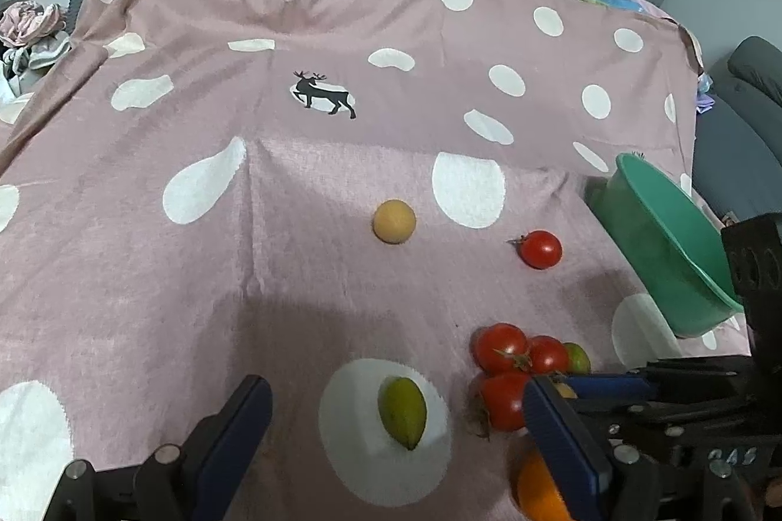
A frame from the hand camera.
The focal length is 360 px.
Q: Horizontally speaking, is the orange located at (543,505) between the green fruit located at (402,407) and the left edge of the image?
A: no
Q: Which side of the frame, left or right, would you cut away to lose the green fruit located at (402,407) while keeping the orange located at (543,505)?
A: left
Q: Which half of the photo would a careless crop have to discard to lose the part of the green bowl located at (660,231), right or left?
A: right
